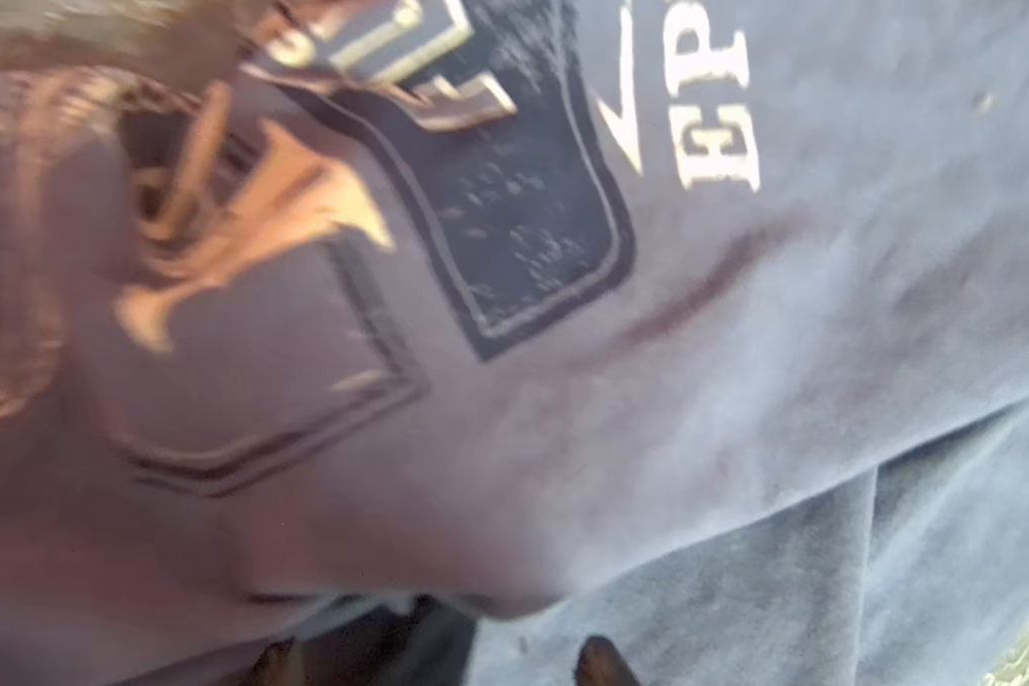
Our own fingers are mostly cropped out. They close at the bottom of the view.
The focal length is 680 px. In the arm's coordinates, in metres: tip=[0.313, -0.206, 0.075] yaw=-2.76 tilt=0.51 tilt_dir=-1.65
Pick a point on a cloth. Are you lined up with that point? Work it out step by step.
Cloth: pixel (756, 180)
Going straight down, the gripper lands at: (404, 616)
Error right in the picture ≈ 0.062 m
Error up in the picture ≈ 0.069 m
Picture right, in the arm's axes = (cos(yaw), sin(yaw)) = (cos(-2.76), sin(-2.76)) = (-0.928, -0.372)
Picture up, in the arm's axes = (-sin(yaw), cos(yaw)) = (0.372, -0.928)
Move = error right × picture right + error up × picture up = 0.062 × (-0.928, -0.372) + 0.069 × (0.372, -0.928) = (-0.032, -0.087) m
New position = tip + move = (0.313, -0.206) + (-0.032, -0.087) = (0.281, -0.293) m
Distance to move = √((-0.032)² + (-0.087)²) = 0.093 m
Lined up (within 0.02 m)? 0.093 ≥ 0.02, so no
